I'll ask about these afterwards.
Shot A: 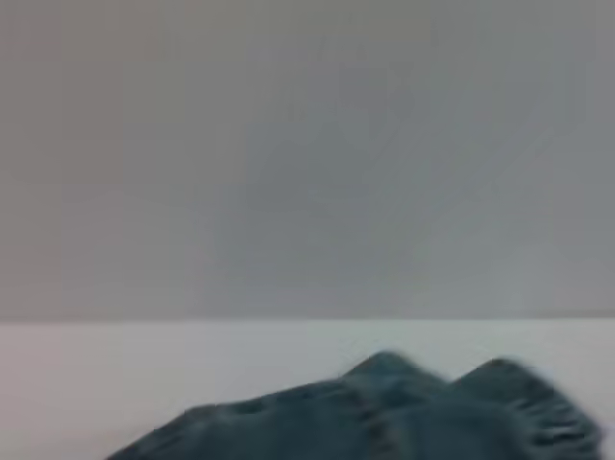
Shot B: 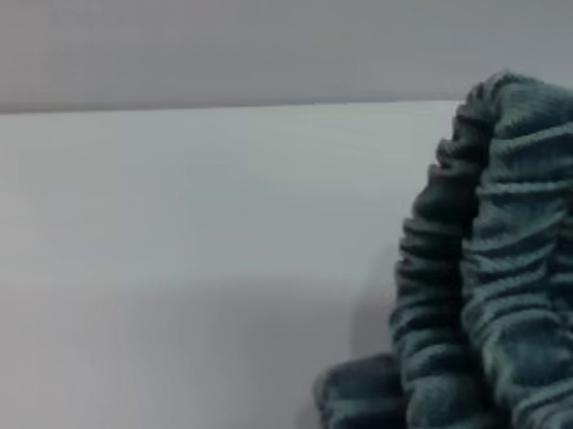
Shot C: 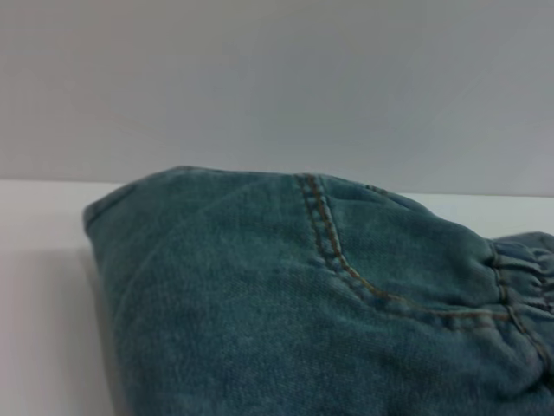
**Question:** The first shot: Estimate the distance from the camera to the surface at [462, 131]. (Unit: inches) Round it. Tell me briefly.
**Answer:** That's 16 inches.

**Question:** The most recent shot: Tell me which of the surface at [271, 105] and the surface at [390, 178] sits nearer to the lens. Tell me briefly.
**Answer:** Should be the surface at [271, 105].

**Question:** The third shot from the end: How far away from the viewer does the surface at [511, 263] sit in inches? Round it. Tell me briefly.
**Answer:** 19 inches or so.

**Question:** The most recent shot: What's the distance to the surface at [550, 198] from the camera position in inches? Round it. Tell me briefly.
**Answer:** It's 19 inches away.

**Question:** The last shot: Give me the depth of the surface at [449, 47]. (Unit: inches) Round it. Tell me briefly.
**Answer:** It's about 14 inches away.

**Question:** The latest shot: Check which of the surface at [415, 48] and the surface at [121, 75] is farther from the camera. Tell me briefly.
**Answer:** The farther one is the surface at [415, 48].

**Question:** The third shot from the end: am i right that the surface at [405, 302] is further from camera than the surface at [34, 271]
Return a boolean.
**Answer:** True

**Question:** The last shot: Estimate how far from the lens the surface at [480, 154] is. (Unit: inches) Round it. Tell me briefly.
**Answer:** Somewhere near 17 inches.

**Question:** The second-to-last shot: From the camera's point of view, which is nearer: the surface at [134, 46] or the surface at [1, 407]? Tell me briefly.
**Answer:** the surface at [1, 407]

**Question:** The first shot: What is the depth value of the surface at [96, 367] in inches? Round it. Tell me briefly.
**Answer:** Maybe 11 inches.

